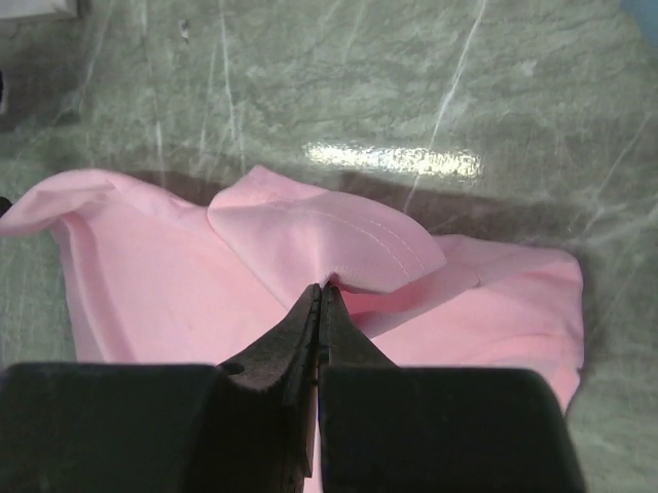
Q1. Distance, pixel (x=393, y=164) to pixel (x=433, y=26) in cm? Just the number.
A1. 8.3

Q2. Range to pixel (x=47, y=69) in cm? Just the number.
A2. 46.9

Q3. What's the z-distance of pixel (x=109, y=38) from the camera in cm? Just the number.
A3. 39.8

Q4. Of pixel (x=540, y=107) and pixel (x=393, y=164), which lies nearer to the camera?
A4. pixel (x=540, y=107)

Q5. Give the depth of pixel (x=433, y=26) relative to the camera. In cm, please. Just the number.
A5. 23.2

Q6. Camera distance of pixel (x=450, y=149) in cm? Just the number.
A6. 23.8

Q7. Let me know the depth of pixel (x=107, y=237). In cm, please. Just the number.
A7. 43.7

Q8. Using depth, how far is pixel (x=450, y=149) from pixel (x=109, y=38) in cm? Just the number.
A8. 36.6

